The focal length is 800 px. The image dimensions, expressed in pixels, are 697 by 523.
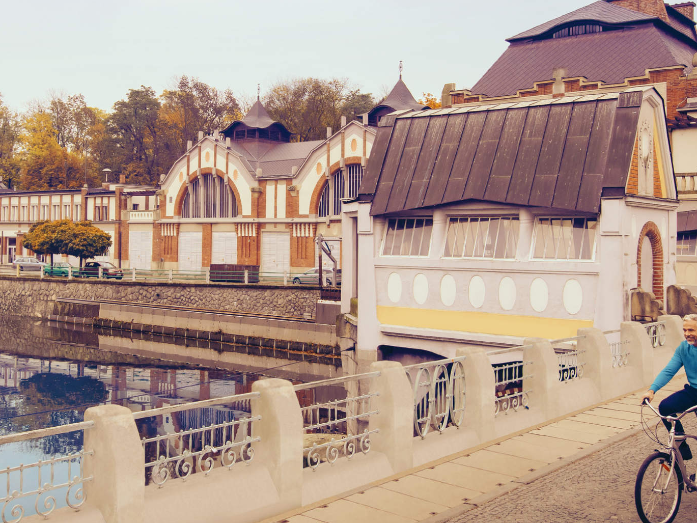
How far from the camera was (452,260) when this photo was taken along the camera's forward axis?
22310mm

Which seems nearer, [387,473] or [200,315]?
[387,473]

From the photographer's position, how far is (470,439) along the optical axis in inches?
420

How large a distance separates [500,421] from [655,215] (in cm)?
1312

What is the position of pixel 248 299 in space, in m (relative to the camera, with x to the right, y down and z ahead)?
(-5.19, 1.95, 40.95)

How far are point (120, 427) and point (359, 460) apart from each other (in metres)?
3.38

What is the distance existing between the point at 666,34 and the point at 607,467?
3524 cm

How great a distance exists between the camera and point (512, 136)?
22.6 meters

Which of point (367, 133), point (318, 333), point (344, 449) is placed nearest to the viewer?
point (344, 449)

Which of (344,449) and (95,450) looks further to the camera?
(344,449)

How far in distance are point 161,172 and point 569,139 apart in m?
57.1

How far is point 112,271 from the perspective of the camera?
47.3m

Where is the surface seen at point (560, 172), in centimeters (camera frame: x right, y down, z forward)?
(545, -231, 2121)

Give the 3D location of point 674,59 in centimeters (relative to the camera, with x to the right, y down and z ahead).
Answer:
(1445, -901, 3693)

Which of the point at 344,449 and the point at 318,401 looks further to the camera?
the point at 318,401

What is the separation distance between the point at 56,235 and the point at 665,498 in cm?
4822

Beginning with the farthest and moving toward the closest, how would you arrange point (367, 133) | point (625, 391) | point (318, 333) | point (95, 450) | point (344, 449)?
point (367, 133)
point (318, 333)
point (625, 391)
point (344, 449)
point (95, 450)

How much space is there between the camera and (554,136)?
866 inches

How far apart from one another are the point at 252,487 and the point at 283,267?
42460 mm

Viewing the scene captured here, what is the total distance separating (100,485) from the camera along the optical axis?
6371 mm

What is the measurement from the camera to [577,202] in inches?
808

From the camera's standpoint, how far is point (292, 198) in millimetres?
49308

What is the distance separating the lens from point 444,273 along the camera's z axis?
22481mm
